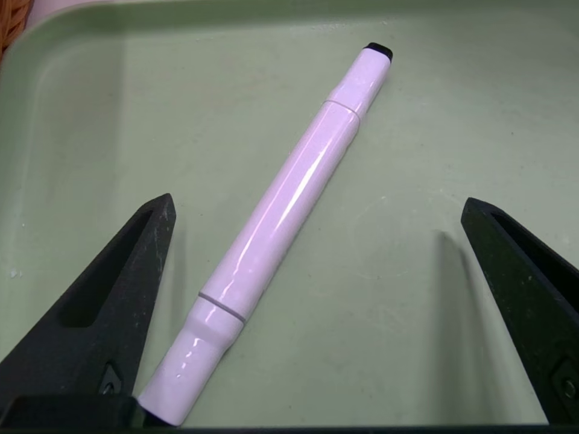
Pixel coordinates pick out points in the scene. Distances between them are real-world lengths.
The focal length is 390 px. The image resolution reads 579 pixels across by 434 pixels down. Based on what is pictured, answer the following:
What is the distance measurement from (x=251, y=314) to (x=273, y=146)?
0.064 metres

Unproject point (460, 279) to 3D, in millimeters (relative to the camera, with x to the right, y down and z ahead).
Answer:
(57, 21, 130)

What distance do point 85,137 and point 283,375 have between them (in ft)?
0.375

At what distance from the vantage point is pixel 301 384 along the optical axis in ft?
0.380

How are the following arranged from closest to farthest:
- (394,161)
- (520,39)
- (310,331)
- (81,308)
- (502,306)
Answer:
(81,308) → (502,306) → (310,331) → (394,161) → (520,39)

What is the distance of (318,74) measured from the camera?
0.540 ft

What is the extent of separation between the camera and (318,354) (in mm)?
120

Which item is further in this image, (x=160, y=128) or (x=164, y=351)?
(x=160, y=128)

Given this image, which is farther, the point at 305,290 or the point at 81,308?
the point at 305,290

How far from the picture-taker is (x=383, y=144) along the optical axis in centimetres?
15.1

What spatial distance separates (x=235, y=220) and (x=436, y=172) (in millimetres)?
77

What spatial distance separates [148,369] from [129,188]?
0.063 m

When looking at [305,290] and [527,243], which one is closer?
[527,243]

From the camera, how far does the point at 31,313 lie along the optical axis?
0.122m

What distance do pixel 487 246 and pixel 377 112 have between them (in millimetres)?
74

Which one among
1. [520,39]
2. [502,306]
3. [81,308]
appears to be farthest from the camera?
[520,39]

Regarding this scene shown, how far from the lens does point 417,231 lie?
137mm

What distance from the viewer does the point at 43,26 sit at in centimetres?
15.4

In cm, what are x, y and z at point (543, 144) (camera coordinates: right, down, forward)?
(10.0, -2.8, 15.2)

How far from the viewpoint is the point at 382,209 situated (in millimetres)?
140

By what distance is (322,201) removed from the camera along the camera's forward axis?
141 mm

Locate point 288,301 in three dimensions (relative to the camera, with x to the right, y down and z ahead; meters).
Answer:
(0.000, 0.027, 0.126)

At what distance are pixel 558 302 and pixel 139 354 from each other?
0.305ft
